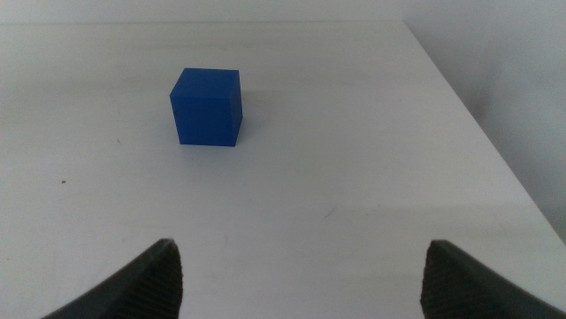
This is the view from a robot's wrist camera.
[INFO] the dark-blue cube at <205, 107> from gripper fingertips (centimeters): 24.5
